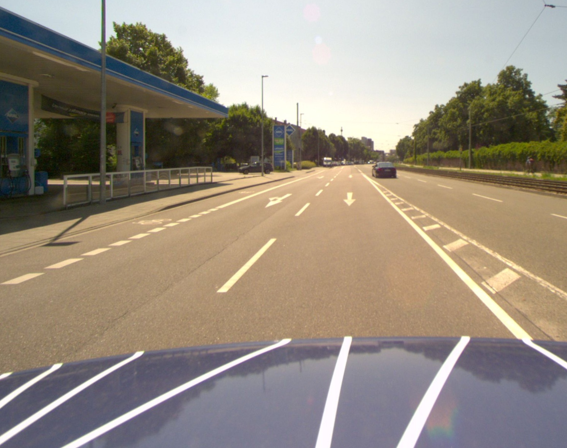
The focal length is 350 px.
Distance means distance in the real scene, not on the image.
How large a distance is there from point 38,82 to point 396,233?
15.1 metres

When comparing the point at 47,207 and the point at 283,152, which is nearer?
the point at 47,207

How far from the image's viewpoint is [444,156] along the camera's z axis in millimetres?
66195

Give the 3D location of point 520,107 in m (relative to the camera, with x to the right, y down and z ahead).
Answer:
(35.96, -17.10, 44.85)

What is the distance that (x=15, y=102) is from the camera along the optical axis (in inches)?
582

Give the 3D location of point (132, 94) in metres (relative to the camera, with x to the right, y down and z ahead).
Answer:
(-6.80, -6.07, 16.97)

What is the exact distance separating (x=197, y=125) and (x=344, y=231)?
33898 mm

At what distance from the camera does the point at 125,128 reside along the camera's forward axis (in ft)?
69.4

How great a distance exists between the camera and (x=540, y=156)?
105 ft

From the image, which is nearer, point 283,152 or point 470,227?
point 470,227

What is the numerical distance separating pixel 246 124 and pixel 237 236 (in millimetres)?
49931

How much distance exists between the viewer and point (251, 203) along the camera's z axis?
15019mm

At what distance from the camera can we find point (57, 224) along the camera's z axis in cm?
1113

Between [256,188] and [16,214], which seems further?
[256,188]

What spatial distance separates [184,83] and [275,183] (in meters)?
20.8

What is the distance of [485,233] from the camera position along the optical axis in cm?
714

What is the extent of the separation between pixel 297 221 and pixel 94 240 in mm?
4794

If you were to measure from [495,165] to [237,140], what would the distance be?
126 ft

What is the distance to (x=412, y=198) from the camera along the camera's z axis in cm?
1449

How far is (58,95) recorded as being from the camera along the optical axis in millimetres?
17803

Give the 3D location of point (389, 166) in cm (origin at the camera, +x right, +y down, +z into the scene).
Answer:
(922, -484, 2832)

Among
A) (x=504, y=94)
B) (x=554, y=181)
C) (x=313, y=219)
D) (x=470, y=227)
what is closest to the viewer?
(x=470, y=227)

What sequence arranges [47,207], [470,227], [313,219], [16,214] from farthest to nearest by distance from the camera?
[47,207], [16,214], [313,219], [470,227]
